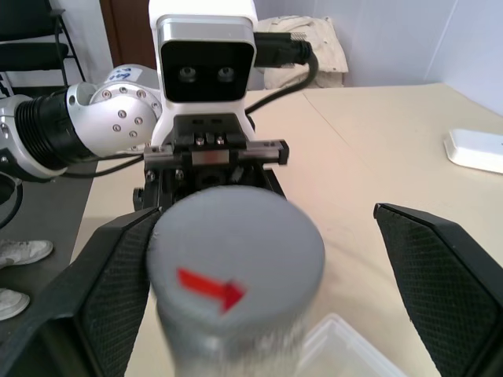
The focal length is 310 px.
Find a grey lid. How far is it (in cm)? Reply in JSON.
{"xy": [241, 235], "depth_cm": 8.5}
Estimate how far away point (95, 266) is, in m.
0.063
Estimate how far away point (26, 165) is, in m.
0.233
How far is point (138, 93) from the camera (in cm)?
22.2
